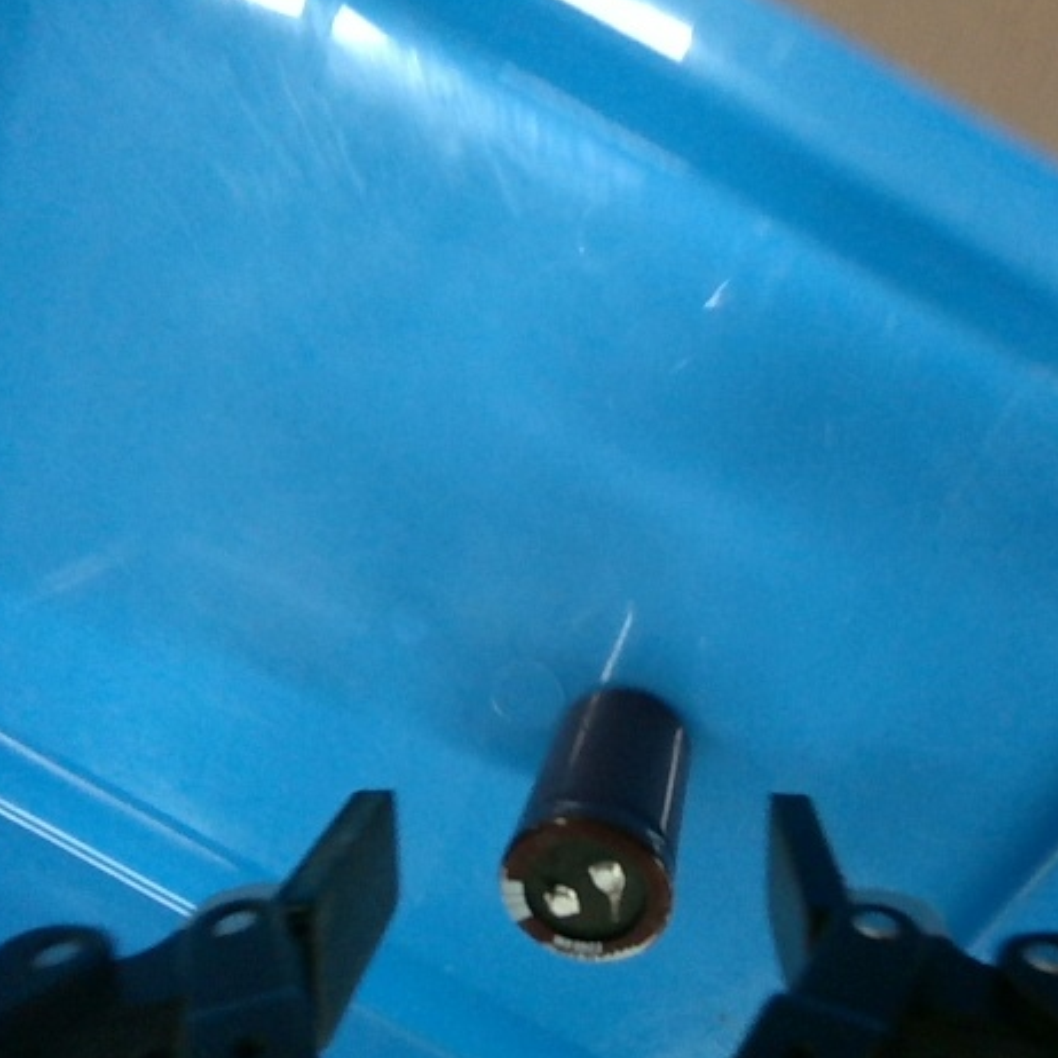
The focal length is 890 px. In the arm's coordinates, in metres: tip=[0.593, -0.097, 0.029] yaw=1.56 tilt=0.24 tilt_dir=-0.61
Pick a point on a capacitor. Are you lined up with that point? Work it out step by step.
Capacitor: at (589, 859)
Spot straight below the gripper: (579, 863)
Error right in the picture ≈ 0.006 m
Error up in the picture ≈ 0.012 m
Picture right, in the arm's axes = (cos(yaw), sin(yaw)) = (cos(1.56), sin(1.56)) = (0.011, 1.000)
Picture up, in the arm's axes = (-sin(yaw), cos(yaw)) = (-1.000, 0.011)
Move = error right × picture right + error up × picture up = 0.006 × (0.011, 1.000) + 0.012 × (-1.000, 0.011) = (-0.012, 0.006) m
Goal = tip + move = (0.593, -0.097) + (-0.012, 0.006) = (0.581, -0.091) m
Distance to move = √((-0.012)² + 0.006²) = 0.013 m
Lined up (within 0.02 m)? 0.013 < 0.02, so yes
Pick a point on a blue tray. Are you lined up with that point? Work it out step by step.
Blue tray: at (415, 356)
Spot straight below the gripper: (579, 863)
Error right in the picture ≈ -0.035 m
Error up in the picture ≈ 0.090 m
Picture right, in the arm's axes = (cos(yaw), sin(yaw)) = (cos(1.56), sin(1.56)) = (0.011, 1.000)
Picture up, in the arm's axes = (-sin(yaw), cos(yaw)) = (-1.000, 0.011)
Move = error right × picture right + error up × picture up = -0.035 × (0.011, 1.000) + 0.090 × (-1.000, 0.011) = (-0.090, -0.034) m
Goal = tip + move = (0.593, -0.097) + (-0.090, -0.034) = (0.503, -0.131) m
Distance to move = √((-0.090)² + (-0.034)²) = 0.096 m
Lined up (within 0.02 m)? 0.096 ≥ 0.02, so no
